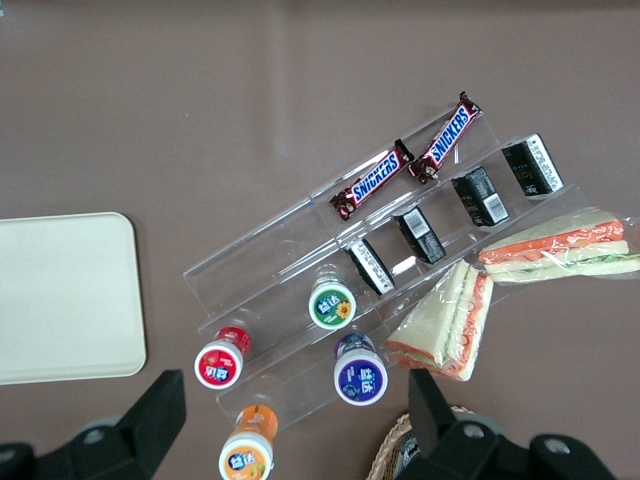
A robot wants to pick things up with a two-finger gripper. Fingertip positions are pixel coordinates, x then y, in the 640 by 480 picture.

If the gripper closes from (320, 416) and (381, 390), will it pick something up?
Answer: No

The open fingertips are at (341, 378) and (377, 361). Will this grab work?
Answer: No

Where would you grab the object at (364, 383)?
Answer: [[324, 375], [392, 361]]

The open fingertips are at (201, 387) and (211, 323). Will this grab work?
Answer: Yes

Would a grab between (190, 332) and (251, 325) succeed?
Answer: No

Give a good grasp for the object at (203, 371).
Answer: [[199, 340], [249, 375]]

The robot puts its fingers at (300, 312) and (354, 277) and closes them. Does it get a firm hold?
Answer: Yes

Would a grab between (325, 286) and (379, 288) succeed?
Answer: No

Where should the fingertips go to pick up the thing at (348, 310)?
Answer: [[302, 303], [362, 299]]

